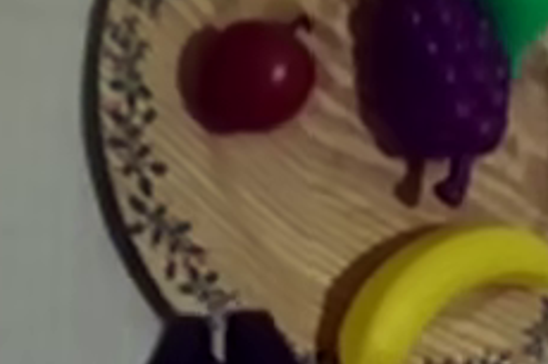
Does the banana sit sideways between the small red fruit at (248, 74) and the image's left edge? -> no
Sweeping your eyes across this photo in one direction, from which side, left or right, should you start so that the banana is seen before the small red fruit at (248, 74)? -> right
